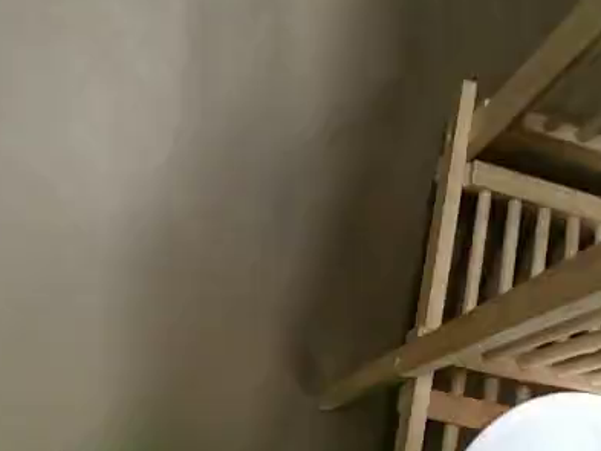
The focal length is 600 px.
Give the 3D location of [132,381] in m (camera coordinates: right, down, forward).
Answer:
(-0.151, 0.141, 0.522)

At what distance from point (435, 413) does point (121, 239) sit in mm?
271

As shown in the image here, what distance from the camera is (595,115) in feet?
1.228

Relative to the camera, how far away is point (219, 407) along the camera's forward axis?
1.754 ft

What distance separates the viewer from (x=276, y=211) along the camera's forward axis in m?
0.456

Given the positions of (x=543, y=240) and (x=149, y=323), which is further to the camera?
(x=149, y=323)

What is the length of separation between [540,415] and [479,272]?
9.7 centimetres

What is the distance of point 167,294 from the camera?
1.596ft

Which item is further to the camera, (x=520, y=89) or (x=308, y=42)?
(x=308, y=42)

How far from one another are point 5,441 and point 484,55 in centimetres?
53.5

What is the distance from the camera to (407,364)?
336mm

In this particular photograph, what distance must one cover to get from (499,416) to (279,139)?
0.778 ft

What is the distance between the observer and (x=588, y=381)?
0.337 meters

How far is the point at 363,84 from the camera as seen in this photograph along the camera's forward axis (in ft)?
1.368

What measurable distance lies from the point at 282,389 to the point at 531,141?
0.293 metres

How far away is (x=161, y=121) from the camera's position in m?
0.428

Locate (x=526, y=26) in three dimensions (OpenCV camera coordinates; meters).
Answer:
(0.149, -0.130, 0.402)

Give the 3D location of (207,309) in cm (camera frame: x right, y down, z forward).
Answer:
(-7.8, 7.1, 49.3)

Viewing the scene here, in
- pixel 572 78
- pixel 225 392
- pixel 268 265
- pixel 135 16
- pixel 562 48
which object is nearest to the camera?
pixel 562 48

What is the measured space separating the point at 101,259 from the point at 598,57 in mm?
370

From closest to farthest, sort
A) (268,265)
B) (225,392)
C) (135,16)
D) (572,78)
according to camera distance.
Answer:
(572,78) < (135,16) < (268,265) < (225,392)

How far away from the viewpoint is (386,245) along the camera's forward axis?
1.534ft

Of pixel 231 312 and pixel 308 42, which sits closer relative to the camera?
pixel 308 42
